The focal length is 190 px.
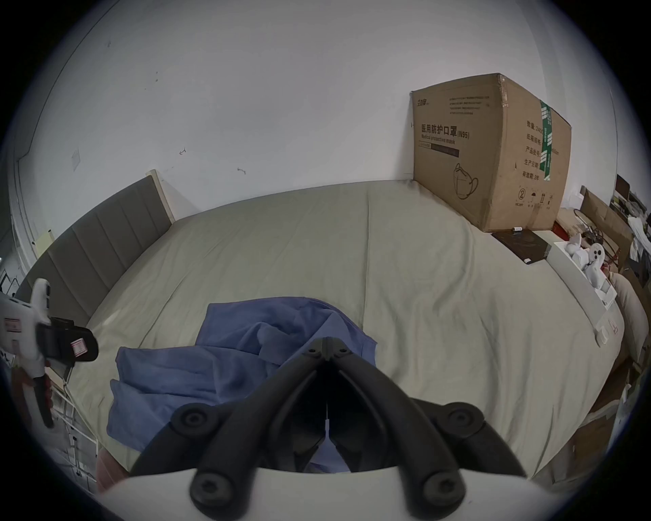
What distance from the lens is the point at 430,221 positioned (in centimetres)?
53.0

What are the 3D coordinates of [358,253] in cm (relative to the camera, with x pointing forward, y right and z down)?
(44.4, 7.8, -1.7)

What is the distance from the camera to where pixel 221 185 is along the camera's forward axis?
92.0 cm

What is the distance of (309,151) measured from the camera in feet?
2.806

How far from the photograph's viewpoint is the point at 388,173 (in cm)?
93.1

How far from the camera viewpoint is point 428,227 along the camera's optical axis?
0.501 meters

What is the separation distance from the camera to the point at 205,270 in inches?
18.52

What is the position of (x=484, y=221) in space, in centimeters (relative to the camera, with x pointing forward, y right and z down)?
(45.9, 49.7, -12.2)

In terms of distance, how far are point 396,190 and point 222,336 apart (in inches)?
32.51

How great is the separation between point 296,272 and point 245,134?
2.664 ft

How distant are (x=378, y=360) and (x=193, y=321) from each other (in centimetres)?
36.5

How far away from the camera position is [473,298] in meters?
0.290

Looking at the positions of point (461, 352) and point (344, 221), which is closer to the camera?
point (461, 352)

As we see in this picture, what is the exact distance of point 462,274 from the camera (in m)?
0.341

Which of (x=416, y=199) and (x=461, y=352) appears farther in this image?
(x=416, y=199)

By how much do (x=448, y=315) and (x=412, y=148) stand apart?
3.045 ft

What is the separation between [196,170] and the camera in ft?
2.781

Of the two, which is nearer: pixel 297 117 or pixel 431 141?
pixel 431 141

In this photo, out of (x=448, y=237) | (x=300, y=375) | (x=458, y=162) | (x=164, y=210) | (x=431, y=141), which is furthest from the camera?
(x=164, y=210)

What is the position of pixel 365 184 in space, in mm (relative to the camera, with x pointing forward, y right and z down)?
(899, 198, -383)

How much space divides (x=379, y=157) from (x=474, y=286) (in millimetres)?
817

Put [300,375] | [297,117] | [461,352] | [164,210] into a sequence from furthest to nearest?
[164,210] → [297,117] → [461,352] → [300,375]

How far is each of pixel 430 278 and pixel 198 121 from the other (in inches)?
47.56
